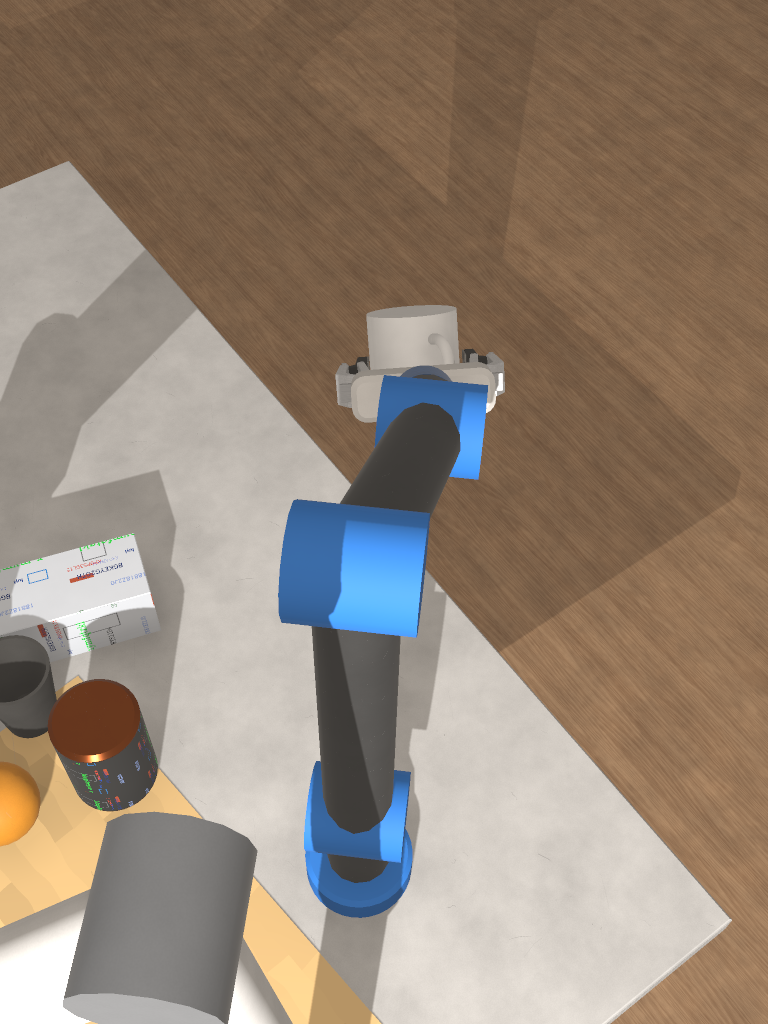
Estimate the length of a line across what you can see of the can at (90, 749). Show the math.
True span ≈ 7.1 cm
Edge pixels: (60, 760), (146, 730)
Apparent span = √((146 - 60)² + (760 - 730)²) = 91 px
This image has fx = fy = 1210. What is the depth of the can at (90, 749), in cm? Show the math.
Distance = focal length · true span / apparent span = 1210 · 7.1 / 91 = 94.4 cm
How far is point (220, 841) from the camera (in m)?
0.43
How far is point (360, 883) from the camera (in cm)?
97.5
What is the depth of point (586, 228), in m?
2.56
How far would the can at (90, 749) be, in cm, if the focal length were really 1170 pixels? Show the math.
Distance = focal length · true span / apparent span = 1170 · 7.1 / 91 = 91.3 cm
